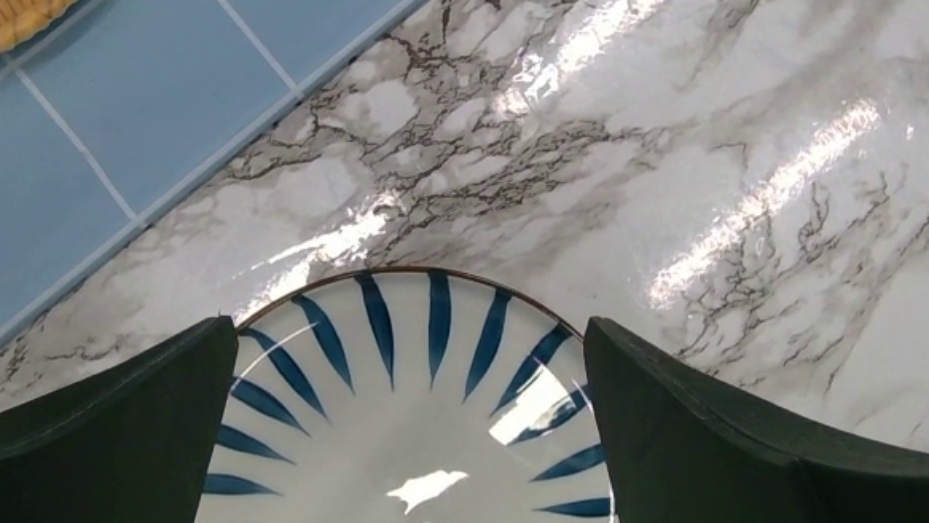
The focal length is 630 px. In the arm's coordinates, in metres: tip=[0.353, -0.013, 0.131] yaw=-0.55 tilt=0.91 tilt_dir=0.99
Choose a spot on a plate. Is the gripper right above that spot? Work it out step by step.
Plate: at (407, 477)
Where the gripper would land: (409, 311)
Gap right in the image ≈ 0.000 m
Gap up in the image ≈ -0.068 m
Image right, in the arm's axes = (cos(yaw), sin(yaw)) = (cos(-0.55), sin(-0.55)) = (0.853, -0.523)
Image up, in the arm's axes = (-sin(yaw), cos(yaw)) = (0.523, 0.853)
Move = gap right × image right + gap up × image up = 0.000 × (0.853, -0.523) + (-0.068) × (0.523, 0.853) = (-0.036, -0.058) m
Target = tip + move = (0.353, -0.013) + (-0.036, -0.058) = (0.317, -0.071) m
Length of the move = √((-0.036)² + (-0.058)²) = 0.068 m
Lined up (within 0.02 m)? 0.068 ≥ 0.02, so no
